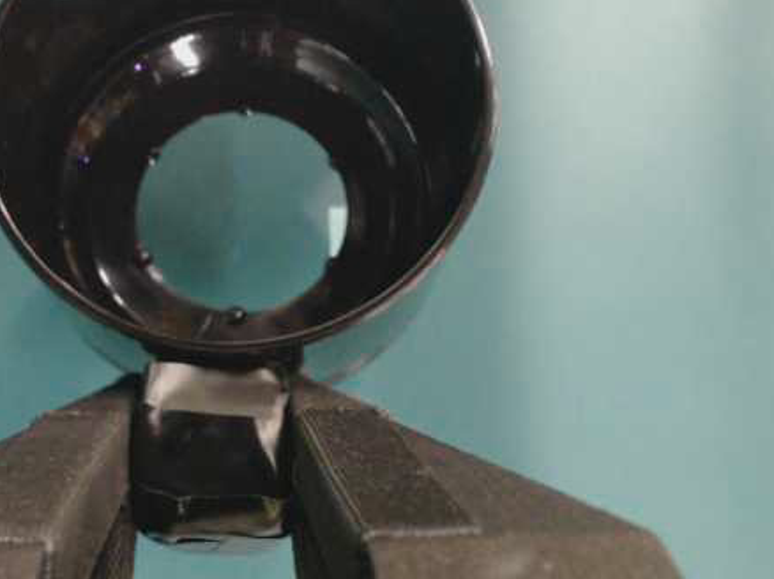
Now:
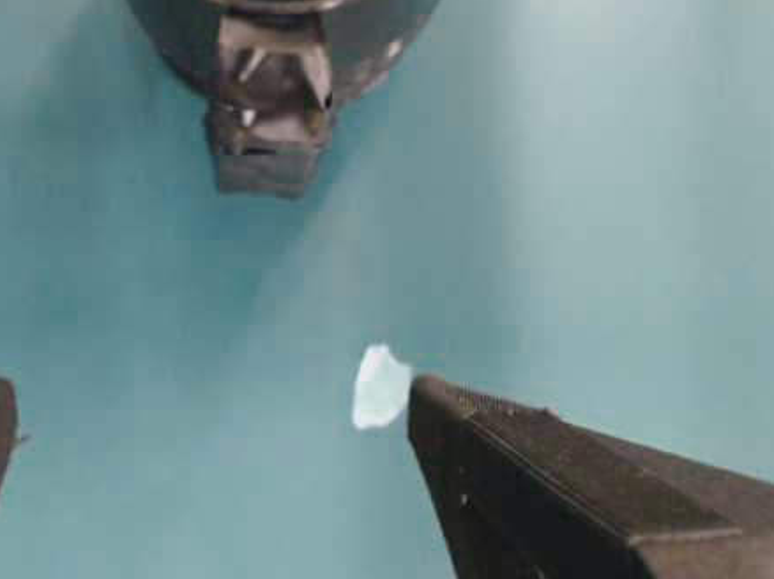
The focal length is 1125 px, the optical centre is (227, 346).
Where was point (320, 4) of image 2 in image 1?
[280, 341]
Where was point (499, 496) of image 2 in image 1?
on the gripper
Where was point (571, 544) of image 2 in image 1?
on the gripper
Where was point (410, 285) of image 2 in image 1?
out of view
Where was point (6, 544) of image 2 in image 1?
out of view
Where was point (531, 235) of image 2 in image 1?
hidden
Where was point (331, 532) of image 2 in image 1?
out of view
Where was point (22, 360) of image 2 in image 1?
out of view
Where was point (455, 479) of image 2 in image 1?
on the gripper
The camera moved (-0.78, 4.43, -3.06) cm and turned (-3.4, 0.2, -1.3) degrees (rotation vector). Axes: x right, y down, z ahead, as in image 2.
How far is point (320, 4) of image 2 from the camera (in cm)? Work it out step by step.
Same point in image 1: (280, 341)
Lens distortion: small
With the camera's turn undone = (280, 341) rotated by (3.4, -0.2, 1.3) degrees = (277, 275)
Disparity in y = 275 − 4 = 271 px
Pixels from centre = 275 − 346 = -71 px
Depth = (focal length × move down − pixels from centre × move ahead) / disparity = (1125 × 4.43 − (-71) × (-3.06)) / 271 = (4983.75 − 217.26) / 271 = 4766.49 / 271 = 17.6 cm
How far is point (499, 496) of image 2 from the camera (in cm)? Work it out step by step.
Same point in image 1: it moves with the camera, so can't triangulate
Depth by eye ≈ 13.1 cm
